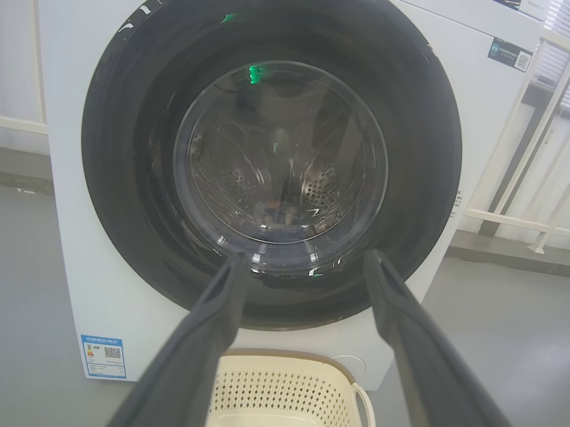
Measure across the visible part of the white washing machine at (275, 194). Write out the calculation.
True size ≈ 60.0 cm
Edge pixels: (56, 194), (468, 194)
Size in the image = 468 - 56 = 412 px
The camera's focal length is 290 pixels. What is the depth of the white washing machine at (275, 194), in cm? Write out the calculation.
Depth = focal length * true size / size in the image = 290 * 60.0 / 412 = 42.2 cm
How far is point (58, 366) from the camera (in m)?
0.551
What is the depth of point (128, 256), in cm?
39.4
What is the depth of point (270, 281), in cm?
45.9
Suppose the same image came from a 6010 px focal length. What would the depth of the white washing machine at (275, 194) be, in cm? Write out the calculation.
Depth = focal length * true size / size in the image = 6010 * 60.0 / 412 = 875.2 cm
